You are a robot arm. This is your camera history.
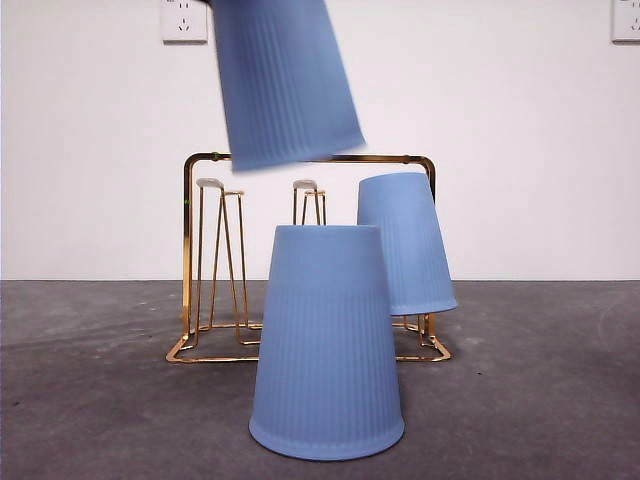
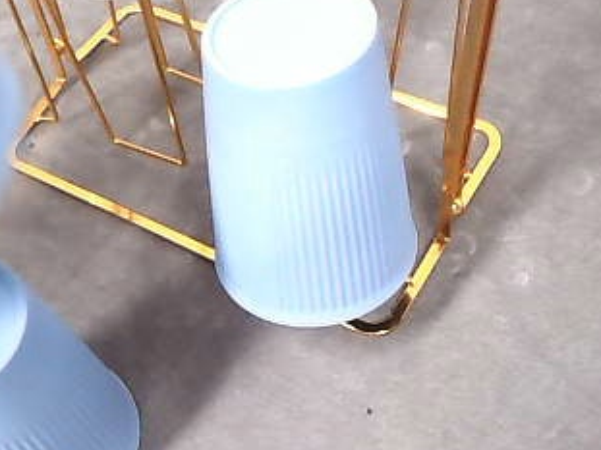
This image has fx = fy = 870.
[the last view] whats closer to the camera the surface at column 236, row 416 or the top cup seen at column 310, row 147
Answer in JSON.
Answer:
{"value": "top cup seen at column 310, row 147"}
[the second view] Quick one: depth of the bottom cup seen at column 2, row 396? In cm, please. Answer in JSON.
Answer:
{"value_cm": 27.2}
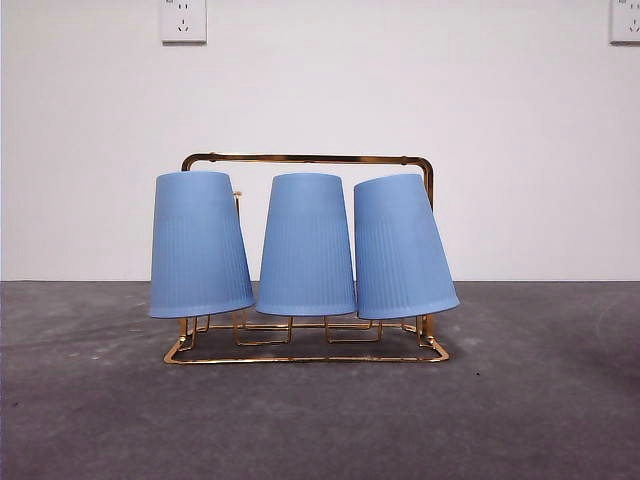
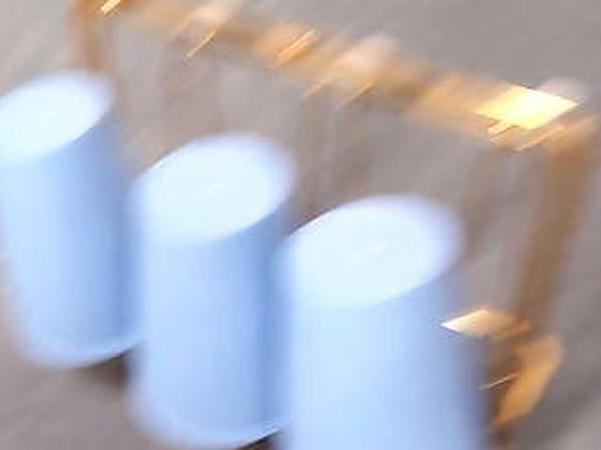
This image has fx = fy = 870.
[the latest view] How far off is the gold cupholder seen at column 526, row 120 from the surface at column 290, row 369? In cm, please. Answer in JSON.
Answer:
{"value_cm": 11.6}
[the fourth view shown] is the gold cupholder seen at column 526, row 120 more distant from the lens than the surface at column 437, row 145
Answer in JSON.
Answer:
{"value": false}
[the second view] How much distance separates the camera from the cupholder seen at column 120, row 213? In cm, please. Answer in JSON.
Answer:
{"value_cm": 42.9}
